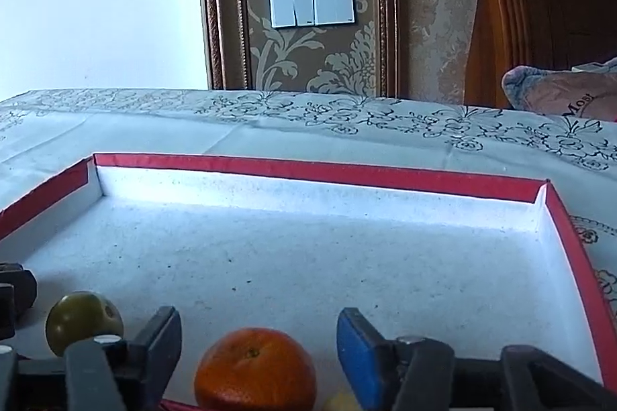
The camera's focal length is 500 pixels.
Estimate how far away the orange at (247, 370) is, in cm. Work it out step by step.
Real span ≈ 4.1 cm
Opposite edges: (200, 362), (315, 382)
Span in pixels = √((315 − 200)² + (382 − 362)²) = 117 px
Distance = focal length × real span / span in pixels = 500 × 4.1 / 117 = 17.5 cm
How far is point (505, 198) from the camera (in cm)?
27.5
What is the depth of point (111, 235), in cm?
31.8
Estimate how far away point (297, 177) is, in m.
0.32
